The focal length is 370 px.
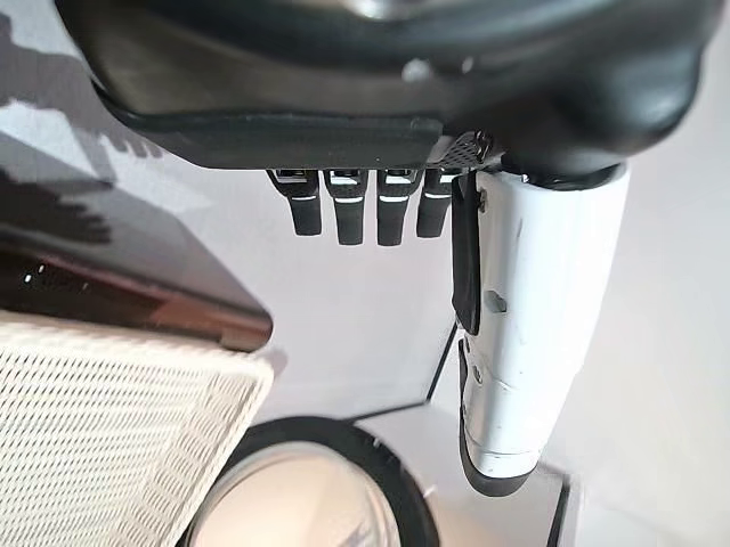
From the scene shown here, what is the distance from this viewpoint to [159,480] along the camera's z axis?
1.367ft

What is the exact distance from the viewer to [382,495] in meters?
0.50
